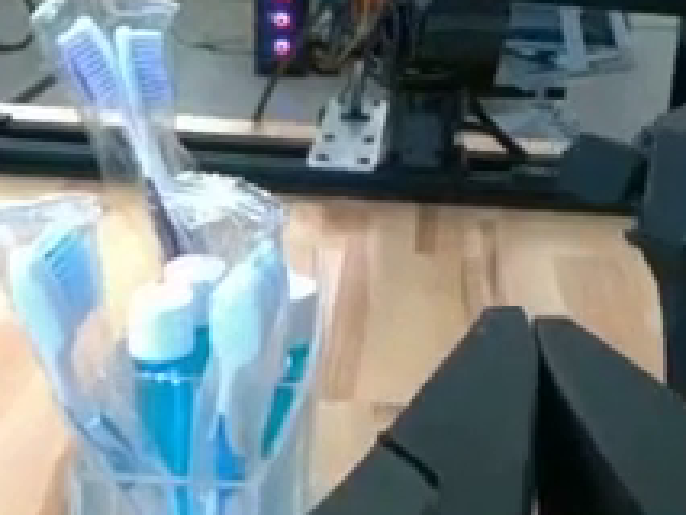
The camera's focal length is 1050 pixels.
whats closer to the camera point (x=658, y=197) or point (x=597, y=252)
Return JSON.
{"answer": "point (x=658, y=197)"}
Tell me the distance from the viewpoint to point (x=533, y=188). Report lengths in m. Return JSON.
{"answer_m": 0.764}
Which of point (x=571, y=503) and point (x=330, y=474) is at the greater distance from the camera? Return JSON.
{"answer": "point (x=330, y=474)"}
